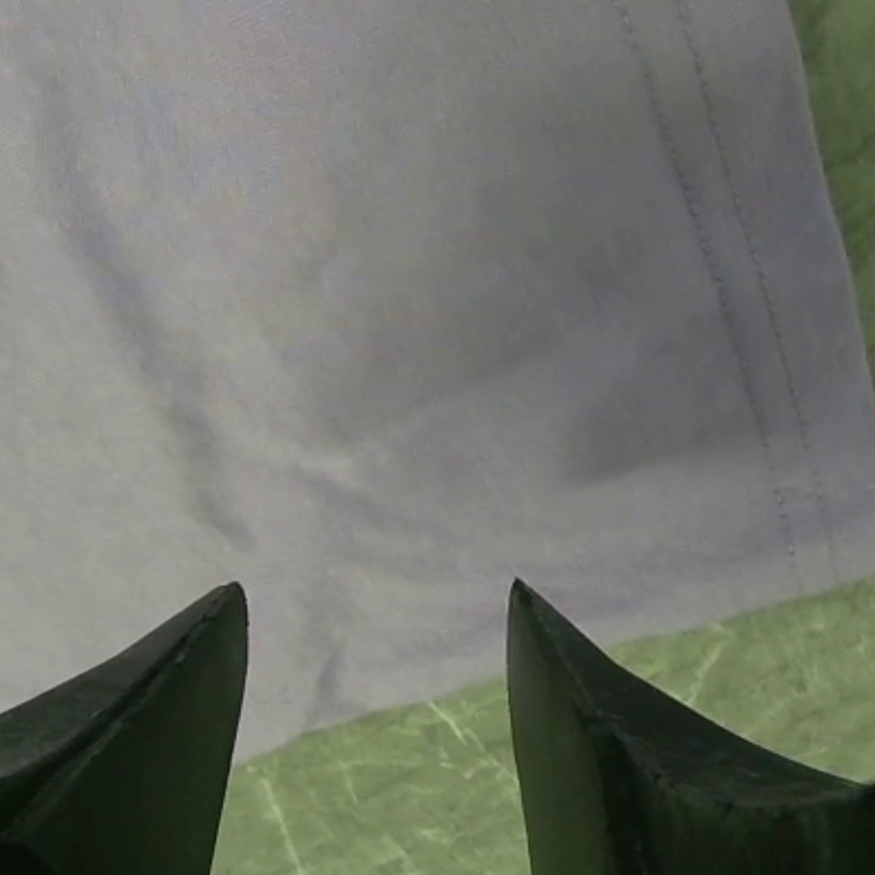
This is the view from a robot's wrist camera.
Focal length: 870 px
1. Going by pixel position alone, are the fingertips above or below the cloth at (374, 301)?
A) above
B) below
B)
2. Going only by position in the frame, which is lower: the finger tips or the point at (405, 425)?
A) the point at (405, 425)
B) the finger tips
B)
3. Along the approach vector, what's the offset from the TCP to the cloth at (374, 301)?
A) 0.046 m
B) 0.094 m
A)
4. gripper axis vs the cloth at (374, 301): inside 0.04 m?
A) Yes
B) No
A)
